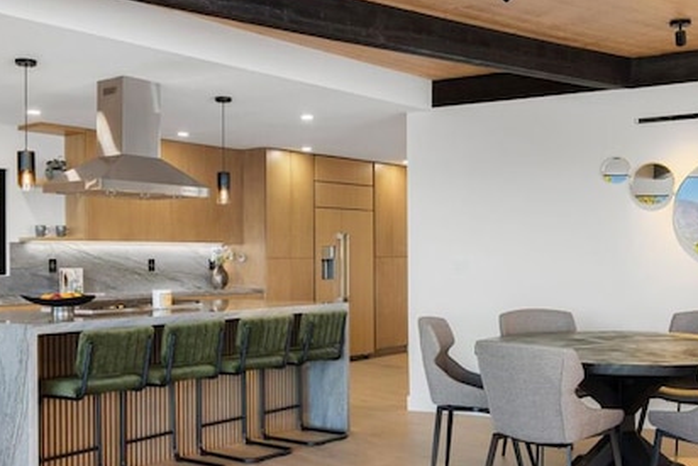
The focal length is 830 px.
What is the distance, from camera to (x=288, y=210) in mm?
9250

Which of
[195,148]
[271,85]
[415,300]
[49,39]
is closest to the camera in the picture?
[49,39]

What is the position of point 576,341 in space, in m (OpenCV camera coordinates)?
(1.27, 0.61, 4.58)

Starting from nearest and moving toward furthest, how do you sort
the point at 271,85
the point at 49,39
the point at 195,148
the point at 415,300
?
the point at 49,39
the point at 271,85
the point at 415,300
the point at 195,148

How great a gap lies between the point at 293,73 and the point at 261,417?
2.39m

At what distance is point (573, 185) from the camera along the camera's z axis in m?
6.44

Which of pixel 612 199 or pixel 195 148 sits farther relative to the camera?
pixel 195 148

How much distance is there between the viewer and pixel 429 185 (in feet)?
23.0

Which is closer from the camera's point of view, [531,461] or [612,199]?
[531,461]

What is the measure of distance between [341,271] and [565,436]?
6188 mm

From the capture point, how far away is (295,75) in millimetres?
5715

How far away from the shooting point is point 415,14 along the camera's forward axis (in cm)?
510

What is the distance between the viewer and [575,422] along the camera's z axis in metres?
3.63

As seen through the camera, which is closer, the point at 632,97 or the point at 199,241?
the point at 632,97

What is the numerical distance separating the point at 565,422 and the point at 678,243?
9.69ft

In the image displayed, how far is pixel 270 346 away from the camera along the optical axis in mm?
5412

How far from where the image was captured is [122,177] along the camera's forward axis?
540 cm

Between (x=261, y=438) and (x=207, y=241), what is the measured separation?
3.53m

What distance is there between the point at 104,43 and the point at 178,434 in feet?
7.99

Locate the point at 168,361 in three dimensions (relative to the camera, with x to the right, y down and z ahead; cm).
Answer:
(-104, 75, 478)

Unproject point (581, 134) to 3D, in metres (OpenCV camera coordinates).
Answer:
(1.82, -0.76, 6.44)

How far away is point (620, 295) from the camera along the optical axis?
6219 mm

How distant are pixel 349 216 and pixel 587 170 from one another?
13.3 feet
